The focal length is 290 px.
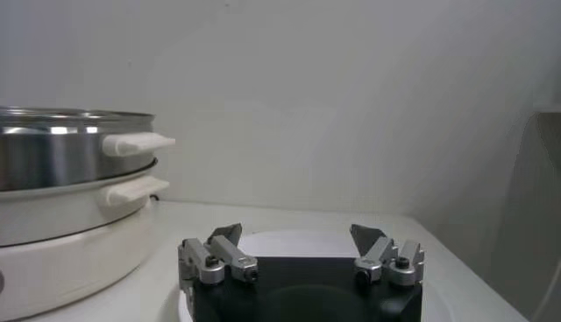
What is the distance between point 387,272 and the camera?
15.4 cm

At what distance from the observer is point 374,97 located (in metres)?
0.64

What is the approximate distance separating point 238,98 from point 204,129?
0.360 feet

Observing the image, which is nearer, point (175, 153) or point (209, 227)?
point (209, 227)

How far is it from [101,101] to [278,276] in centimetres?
71.7

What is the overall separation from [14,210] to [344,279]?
0.32m

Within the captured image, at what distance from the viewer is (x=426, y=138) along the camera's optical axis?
2.139 ft

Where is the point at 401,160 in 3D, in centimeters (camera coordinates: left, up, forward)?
(-27.1, 0.9, 66.5)

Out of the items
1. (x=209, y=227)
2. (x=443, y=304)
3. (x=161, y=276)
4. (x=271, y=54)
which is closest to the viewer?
(x=443, y=304)

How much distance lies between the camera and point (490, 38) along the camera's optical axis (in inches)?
23.78

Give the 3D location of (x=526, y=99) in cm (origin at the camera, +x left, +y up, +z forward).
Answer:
(-52.5, 14.1, 62.3)

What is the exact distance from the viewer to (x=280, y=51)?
25.03 inches

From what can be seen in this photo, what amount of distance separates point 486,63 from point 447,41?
0.314 feet

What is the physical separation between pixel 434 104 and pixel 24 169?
69.6 cm

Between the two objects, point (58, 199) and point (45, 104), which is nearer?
point (58, 199)

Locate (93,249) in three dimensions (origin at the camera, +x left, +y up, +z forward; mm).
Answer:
(218, -98, 329)

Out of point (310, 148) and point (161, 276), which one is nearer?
point (161, 276)

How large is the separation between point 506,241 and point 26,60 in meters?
1.21

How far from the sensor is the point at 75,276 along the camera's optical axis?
1.045 ft

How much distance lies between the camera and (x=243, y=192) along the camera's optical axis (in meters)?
0.70

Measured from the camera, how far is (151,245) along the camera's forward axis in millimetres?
443

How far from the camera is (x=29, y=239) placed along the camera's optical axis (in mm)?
289

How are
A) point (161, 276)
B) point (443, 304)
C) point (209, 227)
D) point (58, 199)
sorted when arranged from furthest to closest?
point (209, 227), point (161, 276), point (443, 304), point (58, 199)
